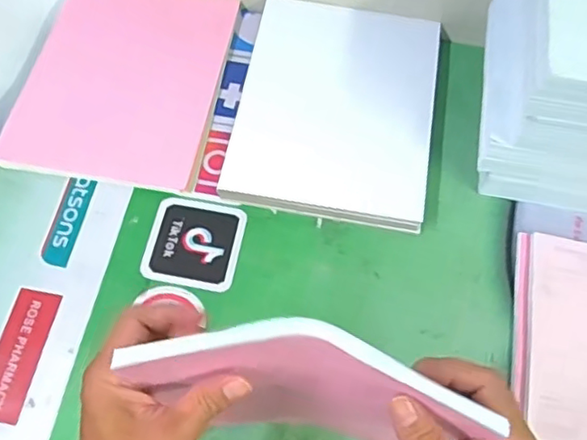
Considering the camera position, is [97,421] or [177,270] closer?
[97,421]

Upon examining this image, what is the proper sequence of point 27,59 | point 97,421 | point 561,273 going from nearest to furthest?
point 97,421 < point 561,273 < point 27,59

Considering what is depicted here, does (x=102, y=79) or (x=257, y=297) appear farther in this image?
(x=102, y=79)

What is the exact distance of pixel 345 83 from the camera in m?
0.70

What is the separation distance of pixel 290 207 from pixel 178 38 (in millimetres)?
260

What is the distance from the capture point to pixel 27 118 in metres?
0.68

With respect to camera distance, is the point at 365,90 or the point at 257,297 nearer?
the point at 257,297

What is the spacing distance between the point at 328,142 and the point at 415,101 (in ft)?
0.37

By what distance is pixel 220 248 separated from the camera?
0.62 metres

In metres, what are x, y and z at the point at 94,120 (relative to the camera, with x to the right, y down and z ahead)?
(-0.231, -0.116, 0.707)

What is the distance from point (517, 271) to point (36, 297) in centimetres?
48.9

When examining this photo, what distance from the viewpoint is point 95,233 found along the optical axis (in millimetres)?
632

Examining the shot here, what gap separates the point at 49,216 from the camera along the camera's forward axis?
0.64 metres

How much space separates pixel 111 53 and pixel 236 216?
0.852ft

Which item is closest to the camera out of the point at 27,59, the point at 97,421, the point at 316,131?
the point at 97,421

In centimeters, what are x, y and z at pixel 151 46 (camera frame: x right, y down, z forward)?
(-17.0, -20.8, 72.9)

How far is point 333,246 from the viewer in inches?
24.93

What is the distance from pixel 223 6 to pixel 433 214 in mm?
359

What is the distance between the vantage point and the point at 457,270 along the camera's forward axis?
0.62m

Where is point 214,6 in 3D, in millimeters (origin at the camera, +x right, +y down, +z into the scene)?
(-96, -259, 739)

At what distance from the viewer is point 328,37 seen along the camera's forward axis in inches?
28.13

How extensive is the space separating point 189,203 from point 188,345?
1.145 feet

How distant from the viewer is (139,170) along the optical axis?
27.71 inches
